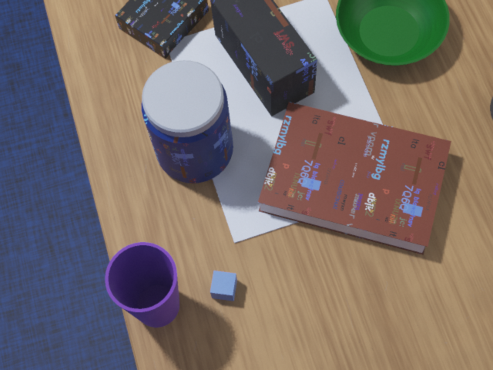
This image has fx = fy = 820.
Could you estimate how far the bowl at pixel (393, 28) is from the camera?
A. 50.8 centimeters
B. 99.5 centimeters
B.
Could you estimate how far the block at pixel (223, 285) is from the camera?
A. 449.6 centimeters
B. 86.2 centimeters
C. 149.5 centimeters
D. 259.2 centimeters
B.
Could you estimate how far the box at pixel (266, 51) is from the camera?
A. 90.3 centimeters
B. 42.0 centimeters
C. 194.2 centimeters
A.
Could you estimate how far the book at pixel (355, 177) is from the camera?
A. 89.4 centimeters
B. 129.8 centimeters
A.
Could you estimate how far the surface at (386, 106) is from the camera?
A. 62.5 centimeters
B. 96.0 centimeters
B.
